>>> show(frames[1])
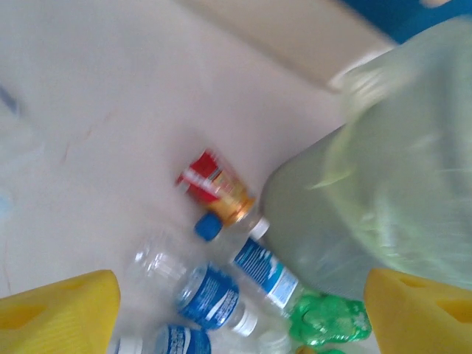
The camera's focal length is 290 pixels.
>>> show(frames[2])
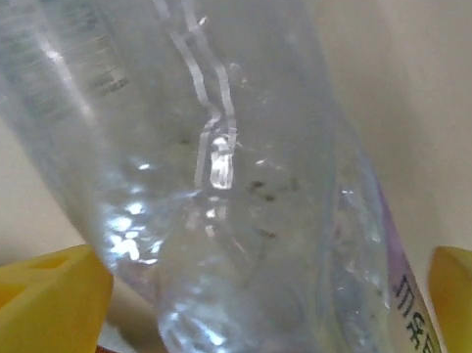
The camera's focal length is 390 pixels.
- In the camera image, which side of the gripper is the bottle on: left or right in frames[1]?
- Right
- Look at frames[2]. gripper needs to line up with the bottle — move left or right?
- Left
